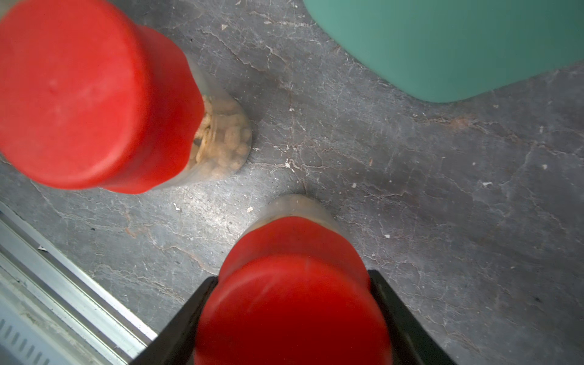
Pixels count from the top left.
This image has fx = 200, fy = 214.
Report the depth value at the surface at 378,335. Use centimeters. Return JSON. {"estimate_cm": 6.1}
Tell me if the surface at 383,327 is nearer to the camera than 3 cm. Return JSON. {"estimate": false}
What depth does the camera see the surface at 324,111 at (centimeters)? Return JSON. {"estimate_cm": 19.0}
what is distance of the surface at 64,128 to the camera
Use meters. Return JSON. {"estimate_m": 0.067}
